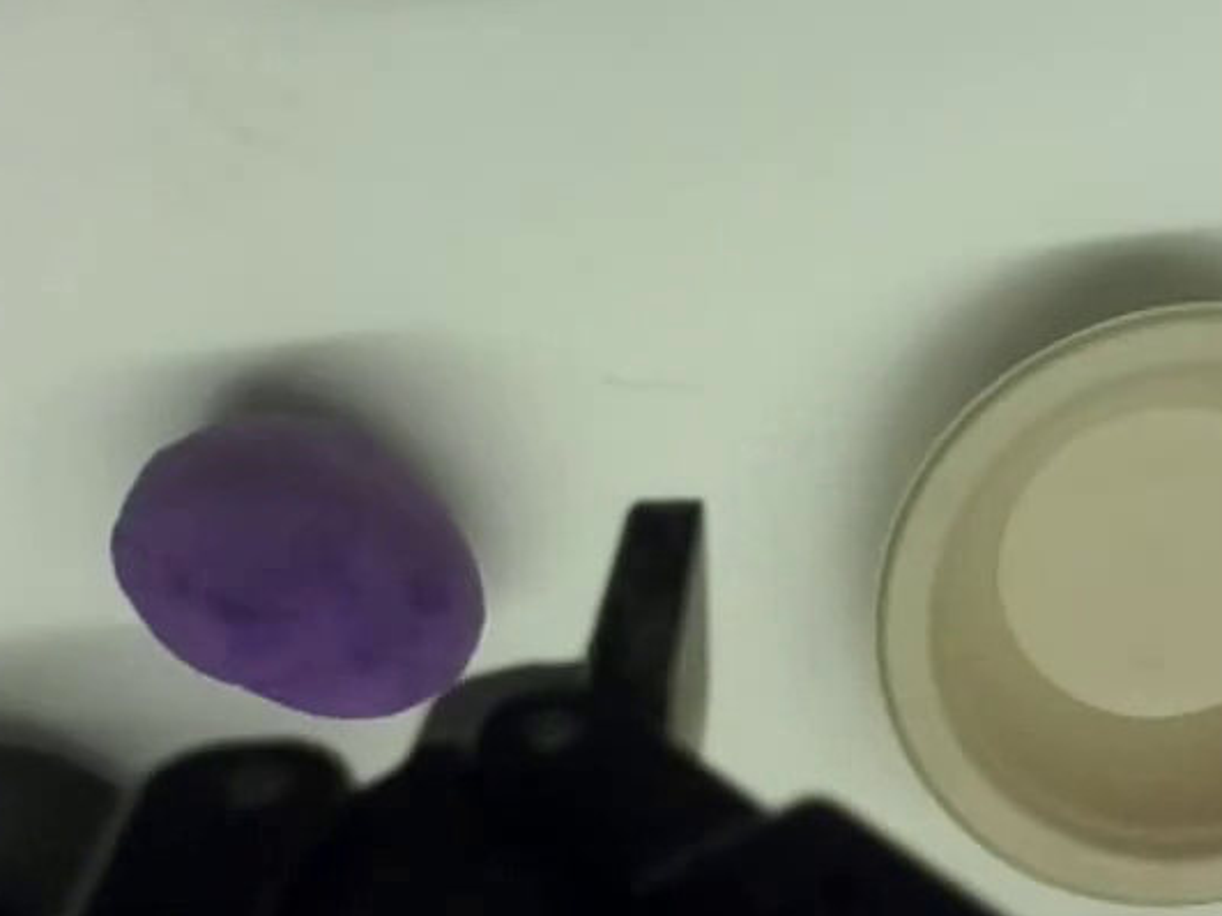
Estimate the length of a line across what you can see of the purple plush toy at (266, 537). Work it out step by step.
Actual span ≈ 8.4 cm
Opposite edges: (134, 481), (481, 628)
Span in the image = √((481 - 134)² + (628 - 481)²) = 377 px
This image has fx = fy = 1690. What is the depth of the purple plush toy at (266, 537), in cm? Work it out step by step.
Distance from the camera = focal length · actual span / span in the image = 1690 · 8.4 / 377 = 37.7 cm
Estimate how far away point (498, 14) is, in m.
0.400
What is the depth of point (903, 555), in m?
0.405
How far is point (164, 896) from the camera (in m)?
0.098
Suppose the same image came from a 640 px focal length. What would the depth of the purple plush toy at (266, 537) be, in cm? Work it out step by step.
Distance from the camera = focal length · actual span / span in the image = 640 · 8.4 / 377 = 14.3 cm
